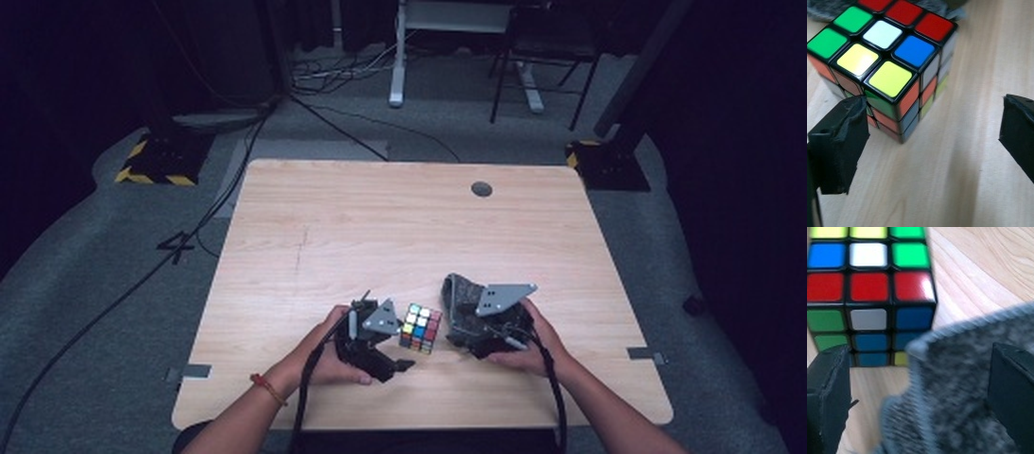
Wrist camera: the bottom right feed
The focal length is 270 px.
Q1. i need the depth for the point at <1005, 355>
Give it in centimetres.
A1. 8.9

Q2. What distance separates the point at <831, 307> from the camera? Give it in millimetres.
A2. 89

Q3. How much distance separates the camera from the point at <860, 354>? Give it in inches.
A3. 5.4

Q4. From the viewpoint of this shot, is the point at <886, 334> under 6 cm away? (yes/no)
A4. No

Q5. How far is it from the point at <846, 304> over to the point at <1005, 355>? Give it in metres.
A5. 0.056

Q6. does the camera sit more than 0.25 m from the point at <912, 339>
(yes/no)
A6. No

